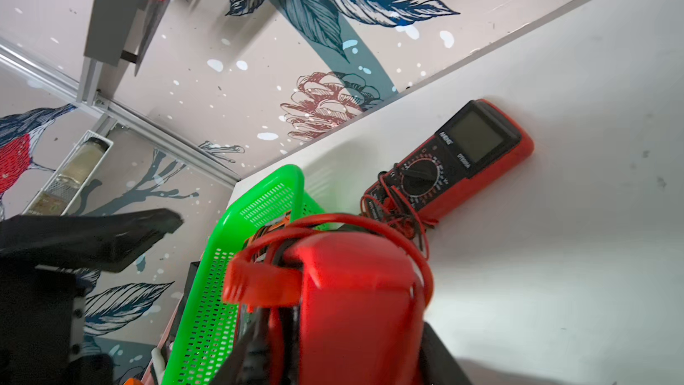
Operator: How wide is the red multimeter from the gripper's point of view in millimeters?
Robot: 82
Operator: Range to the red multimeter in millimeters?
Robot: 293
